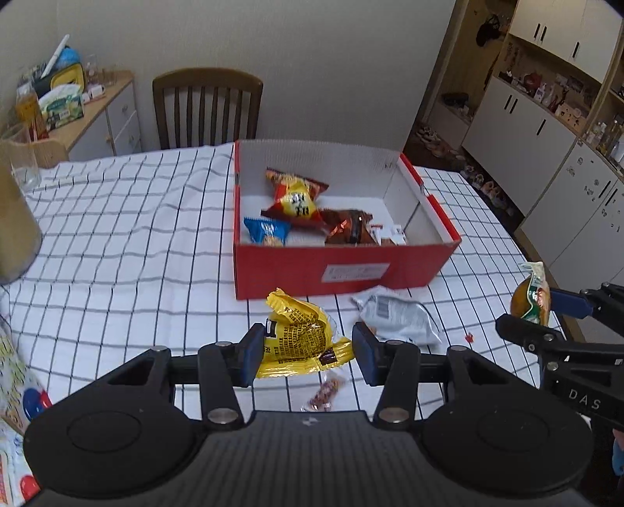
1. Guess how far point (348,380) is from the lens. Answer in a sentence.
It's about 312 mm away.
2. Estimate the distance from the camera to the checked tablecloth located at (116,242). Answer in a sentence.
It's 373 mm away.
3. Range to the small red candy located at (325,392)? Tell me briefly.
Estimated at 288 mm.
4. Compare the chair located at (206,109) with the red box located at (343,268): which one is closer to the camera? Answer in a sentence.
The red box is the nearer one.
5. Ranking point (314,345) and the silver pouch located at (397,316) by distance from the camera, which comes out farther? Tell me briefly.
The silver pouch located at (397,316), I'd say.
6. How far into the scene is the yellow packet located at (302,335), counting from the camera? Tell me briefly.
Approximately 138 mm.
